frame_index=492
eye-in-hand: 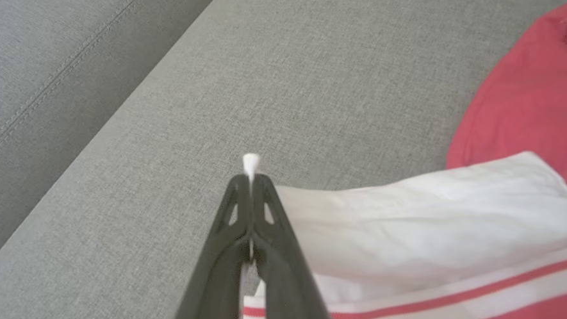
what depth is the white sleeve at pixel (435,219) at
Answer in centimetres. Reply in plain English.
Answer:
The depth is 14.0 centimeters.
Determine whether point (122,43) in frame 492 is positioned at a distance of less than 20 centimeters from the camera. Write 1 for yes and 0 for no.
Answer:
0
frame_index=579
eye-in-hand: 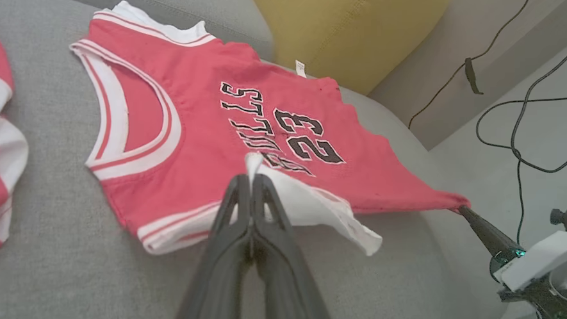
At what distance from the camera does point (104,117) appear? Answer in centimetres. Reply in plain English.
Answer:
About 24.0 centimeters.
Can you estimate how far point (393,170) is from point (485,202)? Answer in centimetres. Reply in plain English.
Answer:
They're about 69.1 centimeters apart.
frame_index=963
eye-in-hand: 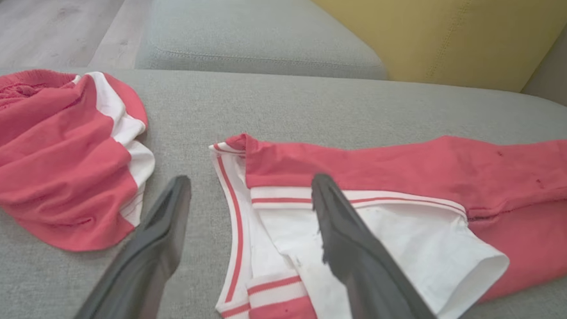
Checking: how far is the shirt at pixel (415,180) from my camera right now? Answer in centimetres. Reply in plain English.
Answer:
26.9 centimeters.
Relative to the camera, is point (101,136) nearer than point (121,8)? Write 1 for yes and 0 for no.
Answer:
1
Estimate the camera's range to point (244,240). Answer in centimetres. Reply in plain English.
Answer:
Point (244,240) sits about 21.8 centimeters away.
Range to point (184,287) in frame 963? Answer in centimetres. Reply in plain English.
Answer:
It's roughly 18.9 centimeters from the lens.
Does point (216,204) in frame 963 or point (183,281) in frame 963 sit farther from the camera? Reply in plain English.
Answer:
Point (216,204) in frame 963 is the farther one.
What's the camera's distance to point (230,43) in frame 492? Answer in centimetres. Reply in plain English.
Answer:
Depth: 24.3 centimeters.
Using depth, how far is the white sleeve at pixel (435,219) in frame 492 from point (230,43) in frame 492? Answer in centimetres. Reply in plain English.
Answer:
Around 18.9 centimeters.
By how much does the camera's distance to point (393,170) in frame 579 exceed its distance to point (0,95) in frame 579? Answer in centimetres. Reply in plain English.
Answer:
Depth difference is 28.0 centimeters.
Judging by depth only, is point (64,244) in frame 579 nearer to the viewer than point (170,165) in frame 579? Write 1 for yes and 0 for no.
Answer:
1
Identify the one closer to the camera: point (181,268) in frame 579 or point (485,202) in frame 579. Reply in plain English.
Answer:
Point (181,268) in frame 579, I think.
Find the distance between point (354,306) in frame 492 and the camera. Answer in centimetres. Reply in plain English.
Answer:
About 14.3 centimeters.
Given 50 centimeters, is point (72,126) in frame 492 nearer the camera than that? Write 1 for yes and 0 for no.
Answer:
1
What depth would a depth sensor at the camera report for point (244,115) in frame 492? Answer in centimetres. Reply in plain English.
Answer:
Close to 20.4 centimeters.
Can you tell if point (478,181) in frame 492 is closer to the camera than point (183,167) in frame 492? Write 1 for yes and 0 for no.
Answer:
1
